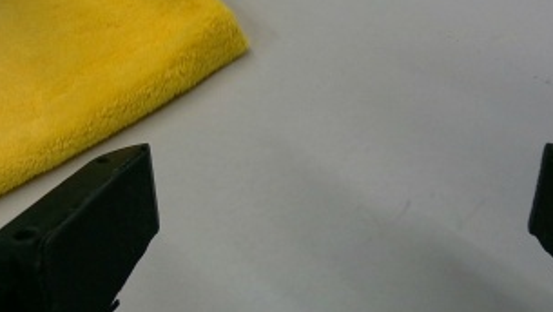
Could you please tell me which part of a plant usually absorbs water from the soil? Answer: The roots.
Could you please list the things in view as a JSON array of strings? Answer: ["yellow cloth", "pale grey surface", "black gripper fingers"]
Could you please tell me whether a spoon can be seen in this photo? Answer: No, there is no spoon.
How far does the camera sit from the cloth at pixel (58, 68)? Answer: Around 20.6 centimetres
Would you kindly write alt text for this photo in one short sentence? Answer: A fluffy yellow cloth lies on a pale grey surface, with two black gripper fingers at the edges.
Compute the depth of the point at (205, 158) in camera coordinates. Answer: Around 17.2 centimetres
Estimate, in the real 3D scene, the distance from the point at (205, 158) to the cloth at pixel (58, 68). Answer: Around 9.9 centimetres
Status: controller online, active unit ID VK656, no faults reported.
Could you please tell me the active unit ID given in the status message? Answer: VK656
